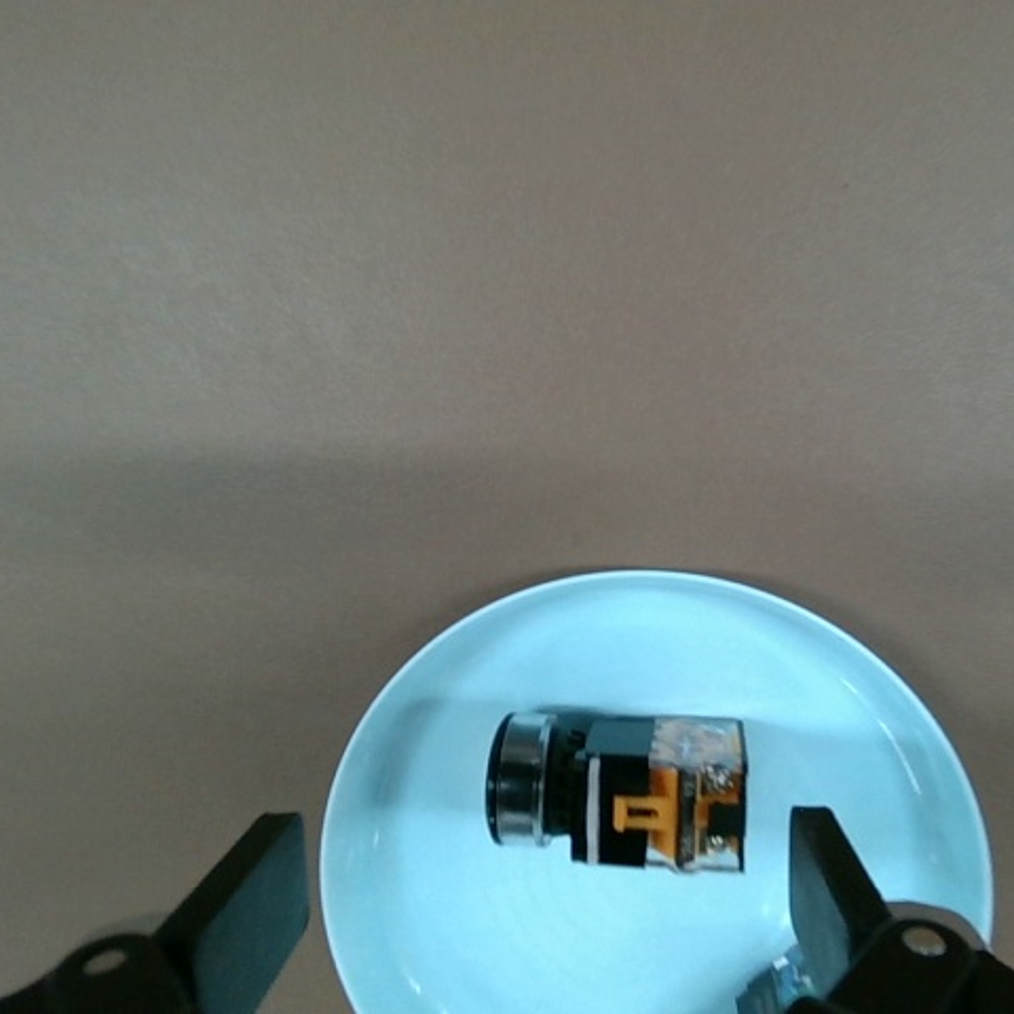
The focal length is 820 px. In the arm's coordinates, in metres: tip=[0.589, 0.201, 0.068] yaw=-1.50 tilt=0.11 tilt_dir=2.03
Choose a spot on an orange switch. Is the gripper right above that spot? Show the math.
Orange switch: at (620, 786)
Going straight down, the gripper lands at: (585, 727)
Error right in the image ≈ 0.010 m
Error up in the image ≈ -0.011 m
Image right, in the arm's axes = (cos(yaw), sin(yaw)) = (cos(-1.50), sin(-1.50)) = (0.071, -0.997)
Image up, in the arm's axes = (-sin(yaw), cos(yaw)) = (0.997, 0.071)
Move = error right · image right + error up · image up = 0.010 · (0.071, -0.997) + (-0.011) · (0.997, 0.071) = (-0.010, -0.011) m
Target = tip + move = (0.589, 0.201) + (-0.010, -0.011) = (0.579, 0.190) m
Distance to move = √((-0.010)² + (-0.011)²) = 0.015 m
Lined up (within 0.02 m)? 0.015 < 0.02, so yes
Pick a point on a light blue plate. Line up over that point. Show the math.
Light blue plate: at (398, 814)
Going straight down, the gripper lands at: (585, 727)
Error right in the image ≈ -0.059 m
Error up in the image ≈ -0.036 m
Image right, in the arm's axes = (cos(yaw), sin(yaw)) = (cos(-1.50), sin(-1.50)) = (0.071, -0.997)
Image up, in the arm's axes = (-sin(yaw), cos(yaw)) = (0.997, 0.071)
Move = error right · image right + error up · image up = -0.059 · (0.071, -0.997) + (-0.036) · (0.997, 0.071) = (-0.040, 0.056) m
Target = tip + move = (0.589, 0.201) + (-0.040, 0.056) = (0.549, 0.257) m
Distance to move = √((-0.040)² + 0.056²) = 0.069 m
Lined up before moving (within 0.02 m)? 0.069 ≥ 0.02, so no
